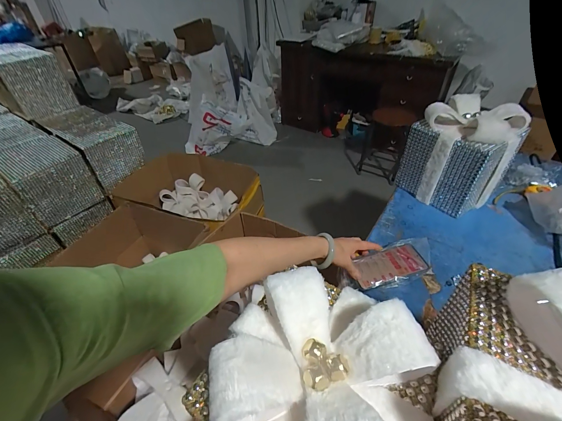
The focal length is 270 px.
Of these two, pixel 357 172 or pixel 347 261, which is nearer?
pixel 347 261

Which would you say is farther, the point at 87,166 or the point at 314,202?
the point at 314,202

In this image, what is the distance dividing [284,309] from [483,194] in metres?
0.812

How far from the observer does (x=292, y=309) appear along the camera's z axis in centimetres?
28.6

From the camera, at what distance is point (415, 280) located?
1.972ft

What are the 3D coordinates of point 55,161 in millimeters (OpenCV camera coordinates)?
(-1071, -233, 1292)

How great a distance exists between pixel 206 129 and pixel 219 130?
0.381ft

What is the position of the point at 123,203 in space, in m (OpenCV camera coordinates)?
(-0.693, -0.030, 1.198)

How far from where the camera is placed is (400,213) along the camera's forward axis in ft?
2.611

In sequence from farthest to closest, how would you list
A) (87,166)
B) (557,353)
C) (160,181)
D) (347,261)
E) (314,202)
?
1. (314,202)
2. (160,181)
3. (87,166)
4. (347,261)
5. (557,353)

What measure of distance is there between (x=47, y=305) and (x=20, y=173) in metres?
1.487

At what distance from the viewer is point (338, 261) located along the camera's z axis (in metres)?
0.546

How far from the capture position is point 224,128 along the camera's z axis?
233.1 cm

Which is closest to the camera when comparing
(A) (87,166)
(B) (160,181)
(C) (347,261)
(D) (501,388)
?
(D) (501,388)

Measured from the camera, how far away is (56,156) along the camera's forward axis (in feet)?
4.297

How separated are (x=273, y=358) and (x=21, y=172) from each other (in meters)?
1.554

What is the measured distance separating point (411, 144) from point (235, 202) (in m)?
0.913

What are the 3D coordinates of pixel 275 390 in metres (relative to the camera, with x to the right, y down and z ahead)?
(-0.005, 0.156, 0.235)

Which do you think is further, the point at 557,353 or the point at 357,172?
the point at 357,172

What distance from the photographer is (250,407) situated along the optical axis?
8.58 inches

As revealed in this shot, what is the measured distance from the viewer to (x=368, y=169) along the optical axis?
2.412m

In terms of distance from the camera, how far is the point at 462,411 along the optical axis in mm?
213

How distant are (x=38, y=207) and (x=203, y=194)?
28.76 inches
